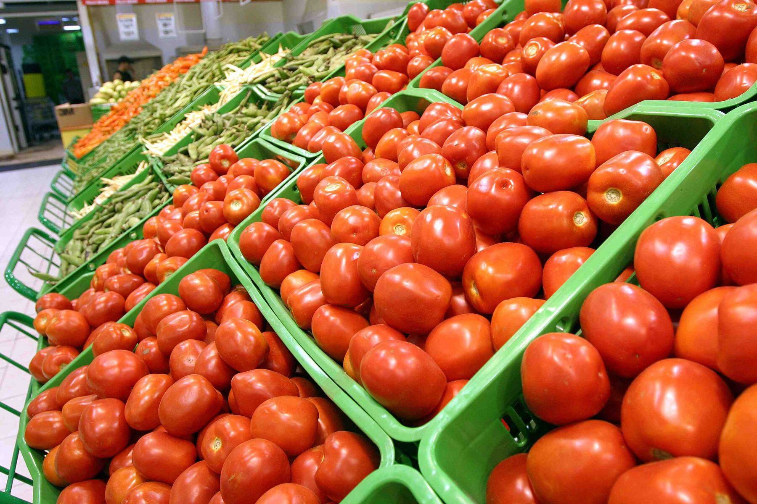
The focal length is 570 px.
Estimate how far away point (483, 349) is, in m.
0.440
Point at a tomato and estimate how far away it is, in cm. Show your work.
Pixel: (674, 410)
Endpoints: (623, 435), (726, 386)
Size in pixels = √((726 - 623)² + (435 - 386)²) = 114 px
Physical size ≈ 6.3 cm
Depth = focal length × physical size / size in pixels = 570 × 6.3 / 114 = 31.5 cm
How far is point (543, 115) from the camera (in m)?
0.548
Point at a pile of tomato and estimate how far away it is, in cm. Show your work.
Pixel: (445, 237)
Endpoints: (291, 309), (654, 134)
Size in pixels = √((654 - 291)² + (309 - 134)²) = 403 px
Physical size ≈ 34.8 cm
Depth = focal length × physical size / size in pixels = 570 × 34.8 / 403 = 49.2 cm
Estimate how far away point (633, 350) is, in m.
0.348
